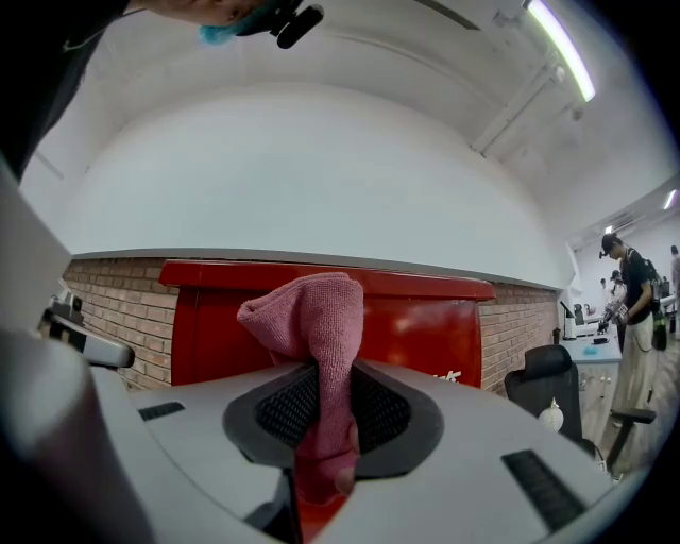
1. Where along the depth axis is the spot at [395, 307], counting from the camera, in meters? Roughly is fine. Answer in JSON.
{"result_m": 0.14}
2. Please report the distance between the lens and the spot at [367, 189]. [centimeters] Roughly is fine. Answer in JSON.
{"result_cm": 58}
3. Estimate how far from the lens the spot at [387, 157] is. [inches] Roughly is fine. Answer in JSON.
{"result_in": 25}
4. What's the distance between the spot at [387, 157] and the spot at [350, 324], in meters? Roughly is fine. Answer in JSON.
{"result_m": 0.84}
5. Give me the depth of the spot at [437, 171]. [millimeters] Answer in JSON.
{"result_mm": 730}
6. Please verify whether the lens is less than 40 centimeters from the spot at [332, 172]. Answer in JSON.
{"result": false}
